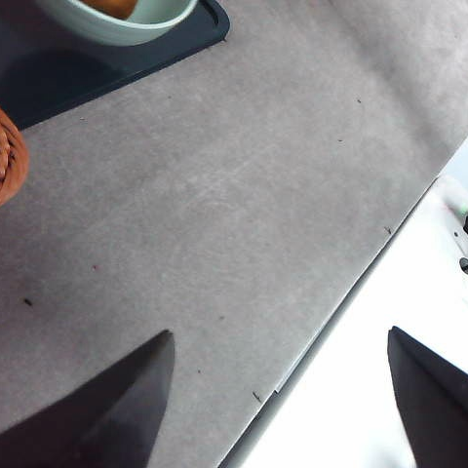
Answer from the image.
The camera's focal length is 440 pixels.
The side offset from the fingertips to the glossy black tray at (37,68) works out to 17.6cm to the left.
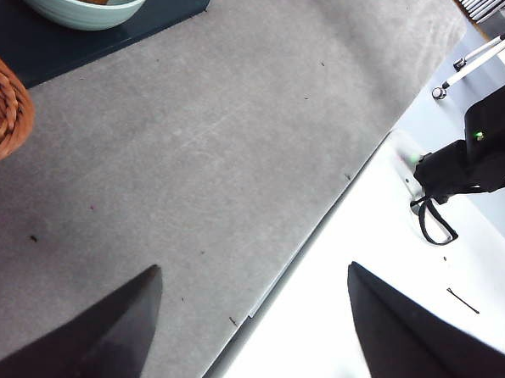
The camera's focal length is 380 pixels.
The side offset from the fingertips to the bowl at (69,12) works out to 14.4cm to the left.
